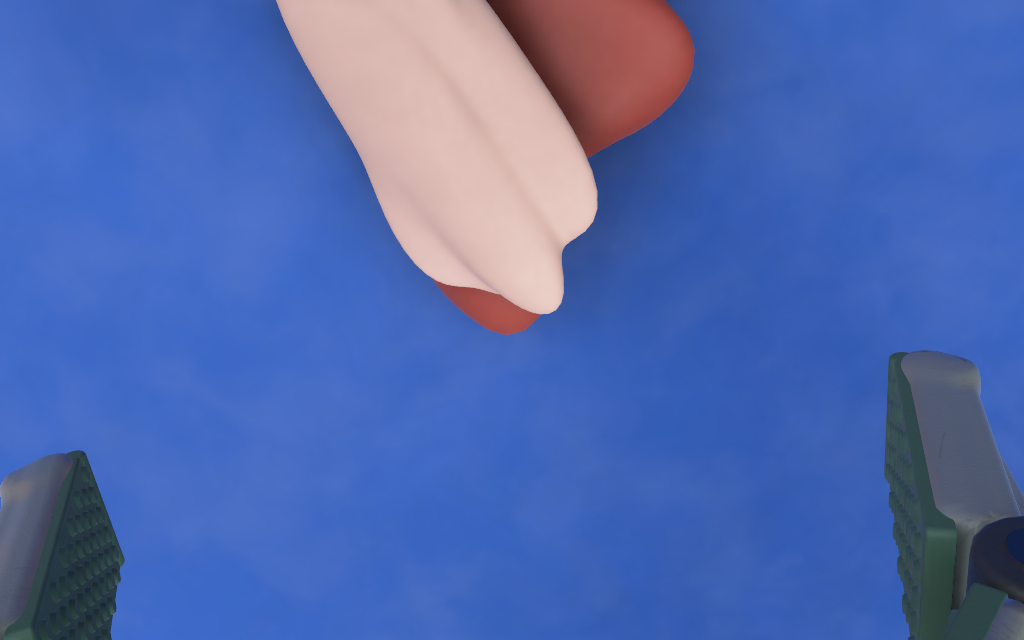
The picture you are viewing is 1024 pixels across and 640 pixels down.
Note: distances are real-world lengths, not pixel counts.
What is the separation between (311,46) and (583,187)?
0.284ft

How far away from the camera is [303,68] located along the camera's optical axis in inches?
11.22

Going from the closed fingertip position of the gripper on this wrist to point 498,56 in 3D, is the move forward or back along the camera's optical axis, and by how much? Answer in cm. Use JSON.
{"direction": "forward", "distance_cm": 7.9}

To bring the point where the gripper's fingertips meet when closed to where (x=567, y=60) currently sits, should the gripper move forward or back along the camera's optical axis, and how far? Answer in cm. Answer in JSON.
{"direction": "forward", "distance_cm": 9.2}

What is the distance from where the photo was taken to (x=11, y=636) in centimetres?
11.0

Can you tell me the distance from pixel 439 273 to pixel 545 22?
80 millimetres

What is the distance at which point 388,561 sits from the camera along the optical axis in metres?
0.36

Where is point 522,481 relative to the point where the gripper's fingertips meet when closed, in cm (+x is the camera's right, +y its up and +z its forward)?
(0.8, -3.9, 19.1)

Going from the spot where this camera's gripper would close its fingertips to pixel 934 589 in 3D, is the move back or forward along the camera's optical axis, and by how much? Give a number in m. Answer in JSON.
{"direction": "back", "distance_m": 0.048}

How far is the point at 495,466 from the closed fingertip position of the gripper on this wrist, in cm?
19.1

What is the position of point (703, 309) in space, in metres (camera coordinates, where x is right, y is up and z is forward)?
(0.070, 0.004, 0.319)

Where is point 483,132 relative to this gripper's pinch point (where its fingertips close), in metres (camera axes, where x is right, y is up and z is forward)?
(-0.004, 0.076, 0.083)

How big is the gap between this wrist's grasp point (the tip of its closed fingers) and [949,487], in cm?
7.5

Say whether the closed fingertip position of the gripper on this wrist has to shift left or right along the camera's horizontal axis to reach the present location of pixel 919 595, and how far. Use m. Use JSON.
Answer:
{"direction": "right", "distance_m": 0.056}

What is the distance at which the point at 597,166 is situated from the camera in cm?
29.8

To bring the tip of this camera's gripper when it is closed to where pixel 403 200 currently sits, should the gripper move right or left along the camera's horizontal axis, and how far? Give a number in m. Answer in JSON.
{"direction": "left", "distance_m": 0.028}

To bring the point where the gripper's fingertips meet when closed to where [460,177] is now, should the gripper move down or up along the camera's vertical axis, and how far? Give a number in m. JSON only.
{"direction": "up", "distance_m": 0.064}

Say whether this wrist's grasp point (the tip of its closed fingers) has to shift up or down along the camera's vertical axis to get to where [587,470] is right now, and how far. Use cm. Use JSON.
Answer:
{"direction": "down", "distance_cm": 3.5}

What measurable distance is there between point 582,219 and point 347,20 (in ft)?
0.28

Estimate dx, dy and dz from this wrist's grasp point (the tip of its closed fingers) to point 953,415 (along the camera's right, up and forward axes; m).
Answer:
(0.068, 0.011, -0.030)
